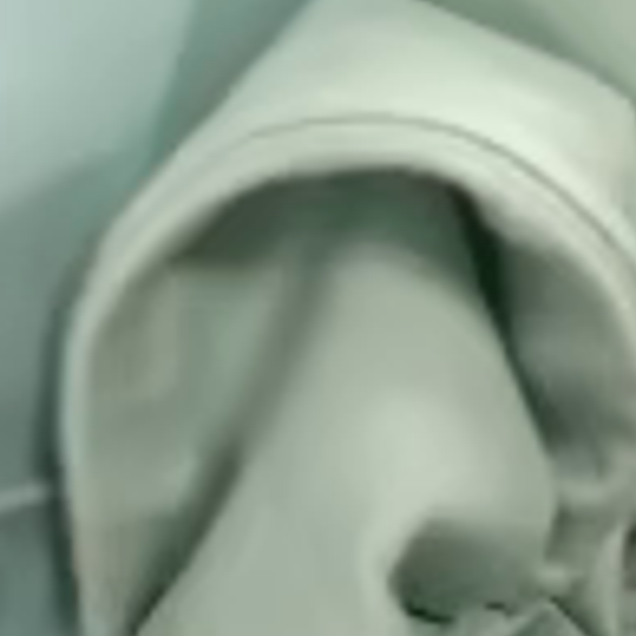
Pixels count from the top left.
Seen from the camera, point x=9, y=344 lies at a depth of 143 mm.
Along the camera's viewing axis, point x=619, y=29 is 135 mm out.
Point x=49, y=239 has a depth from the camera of 142 mm.
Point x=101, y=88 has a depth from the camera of 139 mm.
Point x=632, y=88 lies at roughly 136 mm from the camera.
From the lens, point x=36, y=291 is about 143 mm away.
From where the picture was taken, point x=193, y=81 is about 148 mm away.
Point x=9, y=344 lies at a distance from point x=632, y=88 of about 59 mm.
